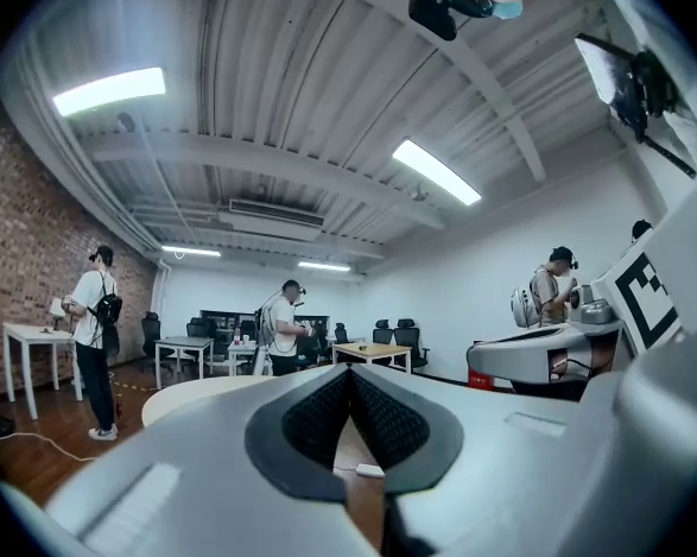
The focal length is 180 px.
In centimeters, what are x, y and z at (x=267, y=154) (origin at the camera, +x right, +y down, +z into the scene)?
(-86.5, -132.3, 159.8)

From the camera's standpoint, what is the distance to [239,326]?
428.9cm

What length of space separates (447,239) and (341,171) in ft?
7.114

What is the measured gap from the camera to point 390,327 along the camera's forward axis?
13.453 feet

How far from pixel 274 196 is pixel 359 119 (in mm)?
1677

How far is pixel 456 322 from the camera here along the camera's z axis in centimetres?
269.3

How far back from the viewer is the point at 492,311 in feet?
7.167

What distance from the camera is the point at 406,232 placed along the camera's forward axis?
3718 mm

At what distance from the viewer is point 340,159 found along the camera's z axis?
1.903 meters

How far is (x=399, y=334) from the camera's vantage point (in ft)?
11.028

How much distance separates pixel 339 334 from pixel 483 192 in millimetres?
3943

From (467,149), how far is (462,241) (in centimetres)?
150.7

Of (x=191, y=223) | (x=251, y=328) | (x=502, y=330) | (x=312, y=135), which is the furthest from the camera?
(x=251, y=328)

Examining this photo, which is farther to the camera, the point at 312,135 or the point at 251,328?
the point at 251,328

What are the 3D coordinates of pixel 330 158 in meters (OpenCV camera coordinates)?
(-0.211, -1.418, 1.877)

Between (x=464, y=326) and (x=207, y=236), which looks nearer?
(x=464, y=326)

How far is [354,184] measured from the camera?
2064mm

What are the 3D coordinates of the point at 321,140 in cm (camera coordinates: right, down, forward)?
(-29.4, -148.0, 163.1)

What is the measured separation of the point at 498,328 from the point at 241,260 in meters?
5.337

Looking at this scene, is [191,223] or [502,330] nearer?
[502,330]

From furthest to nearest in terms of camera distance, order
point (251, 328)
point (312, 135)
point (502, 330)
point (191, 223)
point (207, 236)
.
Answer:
point (251, 328) → point (207, 236) → point (191, 223) → point (502, 330) → point (312, 135)

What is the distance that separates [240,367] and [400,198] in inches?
194.82

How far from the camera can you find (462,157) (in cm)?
171.3
